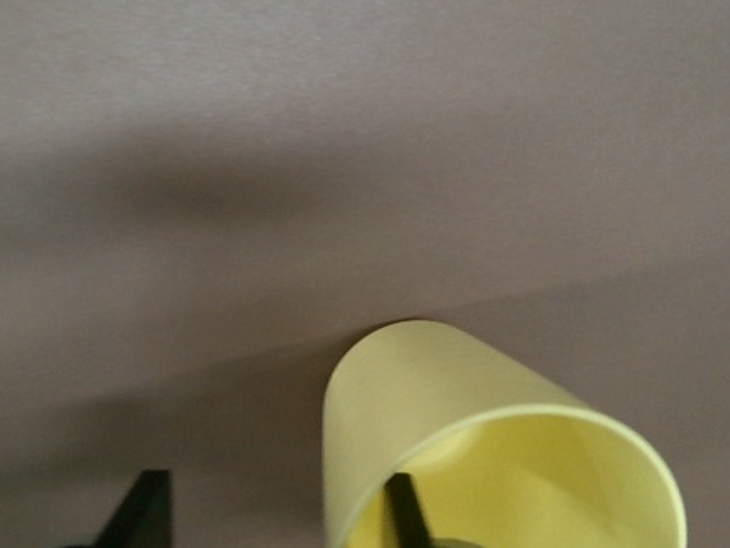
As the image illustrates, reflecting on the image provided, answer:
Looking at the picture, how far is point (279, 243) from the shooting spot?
7.58 inches

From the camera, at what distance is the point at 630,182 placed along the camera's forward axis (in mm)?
209

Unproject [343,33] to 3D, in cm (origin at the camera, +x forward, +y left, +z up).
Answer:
(18.0, 0.6, 6.8)

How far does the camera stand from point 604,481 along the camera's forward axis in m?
0.165

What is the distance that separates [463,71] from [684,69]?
2.81 inches

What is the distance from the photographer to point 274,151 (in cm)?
18.5

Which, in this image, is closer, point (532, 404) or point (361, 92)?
point (532, 404)

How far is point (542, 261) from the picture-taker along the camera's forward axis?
211 mm

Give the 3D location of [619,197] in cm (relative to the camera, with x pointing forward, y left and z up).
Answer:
(21.0, -8.1, 2.5)

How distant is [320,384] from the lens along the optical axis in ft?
0.680

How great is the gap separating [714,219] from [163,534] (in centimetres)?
19.6

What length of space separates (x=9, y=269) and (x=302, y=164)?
0.091 metres

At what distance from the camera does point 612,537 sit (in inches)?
6.36

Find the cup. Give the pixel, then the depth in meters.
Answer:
[443, 404], 0.140 meters

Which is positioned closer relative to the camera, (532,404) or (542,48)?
(532,404)

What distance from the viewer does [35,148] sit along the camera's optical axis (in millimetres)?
171

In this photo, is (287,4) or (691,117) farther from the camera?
(691,117)
